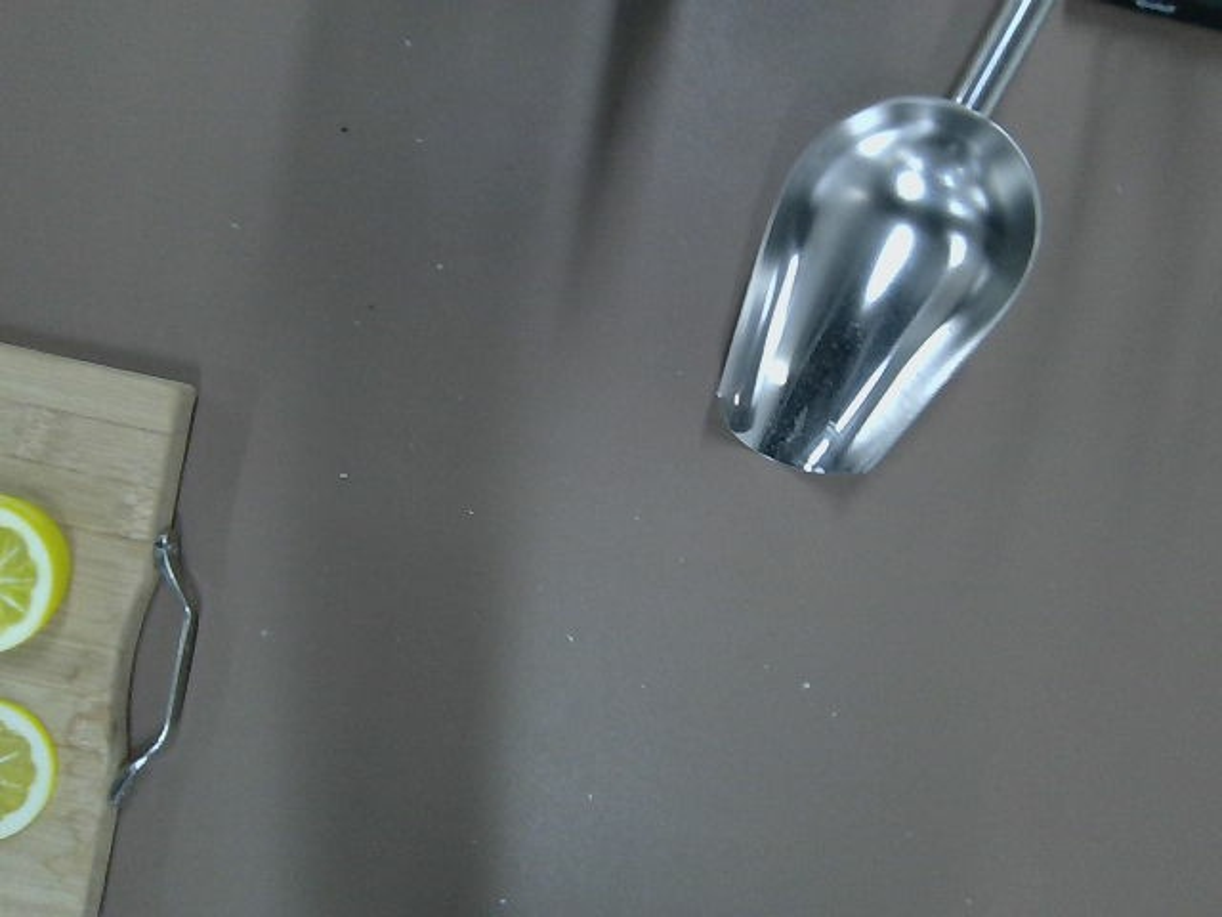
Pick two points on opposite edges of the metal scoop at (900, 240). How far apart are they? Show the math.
Physical span ≈ 18.3 cm
Opposite edges: (808, 471), (976, 52)
Span in pixels = √((976 - 808)² + (471 - 52)²) = 451 px
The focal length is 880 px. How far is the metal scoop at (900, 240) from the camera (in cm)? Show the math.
Depth = focal length × physical span / span in pixels = 880 × 18.3 / 451 = 35.7 cm
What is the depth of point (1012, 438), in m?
0.37
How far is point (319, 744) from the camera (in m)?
0.38
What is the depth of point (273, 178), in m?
0.36
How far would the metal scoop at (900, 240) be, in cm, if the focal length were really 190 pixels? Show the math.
Depth = focal length × physical span / span in pixels = 190 × 18.3 / 451 = 7.7 cm
